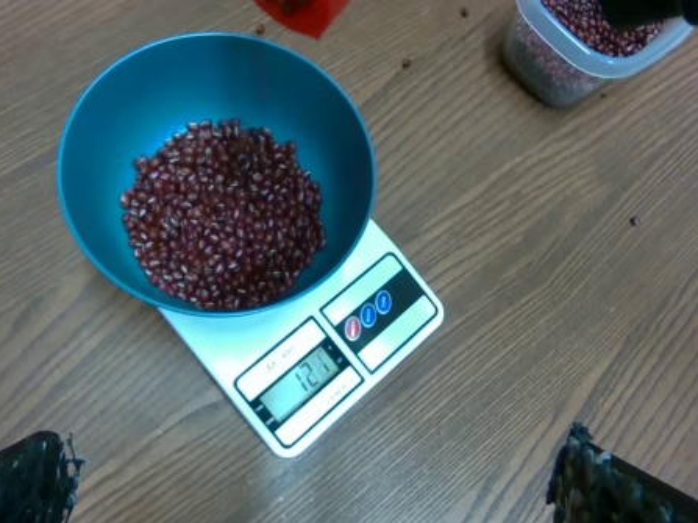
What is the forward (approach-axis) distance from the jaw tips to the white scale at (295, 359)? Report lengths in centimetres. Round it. Around 20 centimetres to go.
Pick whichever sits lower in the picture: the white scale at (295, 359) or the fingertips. In the picture, the fingertips appear lower than the white scale at (295, 359).
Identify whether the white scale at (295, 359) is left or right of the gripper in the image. From what I can see, left.
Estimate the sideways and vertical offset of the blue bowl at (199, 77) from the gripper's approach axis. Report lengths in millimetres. You'd move 74 millimetres left and 49 millimetres up.
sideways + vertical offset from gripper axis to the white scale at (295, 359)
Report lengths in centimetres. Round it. Go 1 centimetre left and 12 centimetres down.
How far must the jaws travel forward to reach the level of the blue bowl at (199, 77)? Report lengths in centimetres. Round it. 27 centimetres forward.
